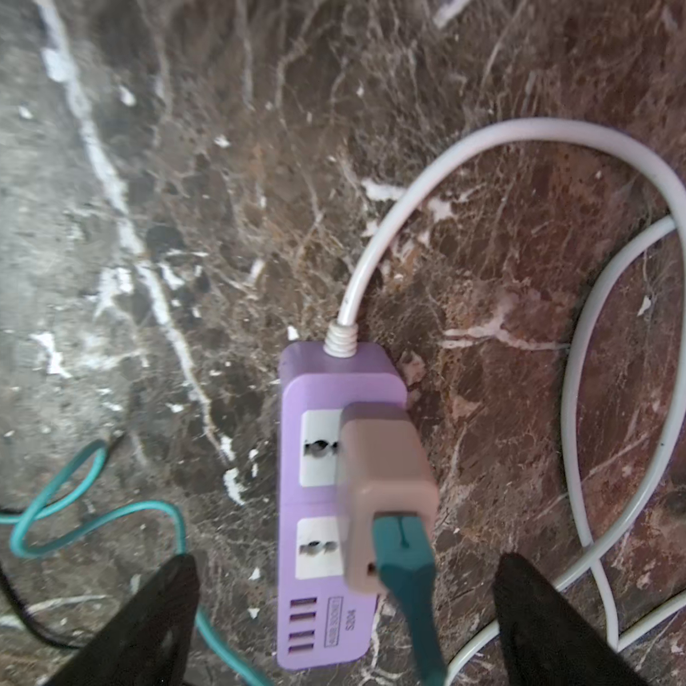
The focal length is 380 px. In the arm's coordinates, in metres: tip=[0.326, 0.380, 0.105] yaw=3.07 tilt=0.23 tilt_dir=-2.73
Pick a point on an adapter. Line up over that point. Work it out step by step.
Adapter: pixel (383, 475)
Spot straight below the gripper: (314, 435)
Gap right in the picture ≈ 0.014 m
Gap up in the picture ≈ 0.011 m, after correcting for the viewing angle (in raw pixels, the point is below the landing spot)
Picture right, in the arm's axes = (cos(yaw), sin(yaw)) = (cos(3.07), sin(3.07)) = (-0.997, 0.072)
Picture up, in the arm's axes = (-sin(yaw), cos(yaw)) = (-0.072, -0.997)
Move = gap right × picture right + gap up × picture up = 0.014 × (-0.997, 0.072) + 0.011 × (-0.072, -0.997) = (-0.015, -0.010) m
Target = tip + move = (0.326, 0.380) + (-0.015, -0.010) = (0.311, 0.370) m
Length of the move = √((-0.015)² + (-0.010)²) = 0.018 m
Lined up to begin with (within 0.02 m)? 0.018 < 0.02, so yes
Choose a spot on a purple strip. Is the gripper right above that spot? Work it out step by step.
Purple strip: pixel (334, 385)
Spot straight below the gripper: (314, 435)
Gap right in the picture ≈ 0.008 m
Gap up in the picture ≈ 0.020 m
Picture right, in the arm's axes = (cos(yaw), sin(yaw)) = (cos(3.07), sin(3.07)) = (-0.997, 0.072)
Picture up, in the arm's axes = (-sin(yaw), cos(yaw)) = (-0.072, -0.997)
Move = gap right × picture right + gap up × picture up = 0.008 × (-0.997, 0.072) + 0.020 × (-0.072, -0.997) = (-0.009, -0.019) m
Target = tip + move = (0.326, 0.380) + (-0.009, -0.019) = (0.317, 0.361) m
Length of the move = √((-0.009)² + (-0.019)²) = 0.021 m
Lined up (within 0.02 m)? 0.021 ≥ 0.02, so no
